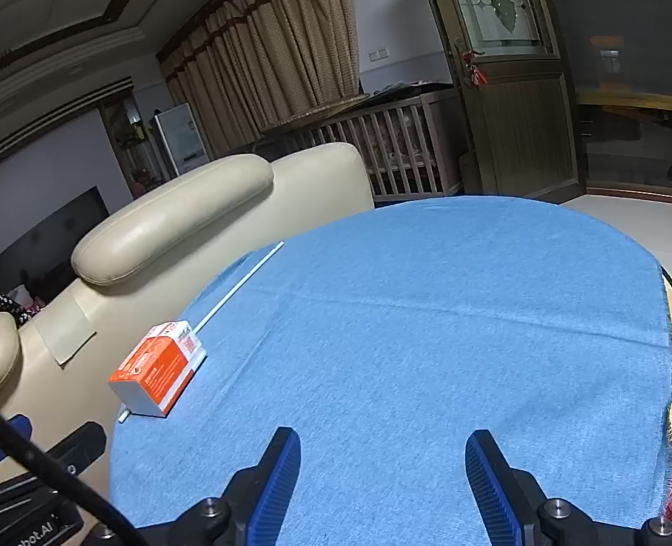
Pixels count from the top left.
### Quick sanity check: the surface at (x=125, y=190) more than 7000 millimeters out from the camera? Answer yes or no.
No.

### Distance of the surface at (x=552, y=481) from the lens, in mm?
212

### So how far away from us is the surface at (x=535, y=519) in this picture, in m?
0.063

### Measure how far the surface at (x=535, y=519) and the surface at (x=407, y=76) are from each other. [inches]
119.4

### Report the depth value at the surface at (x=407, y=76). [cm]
259.4

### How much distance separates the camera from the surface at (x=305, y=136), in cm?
262.9

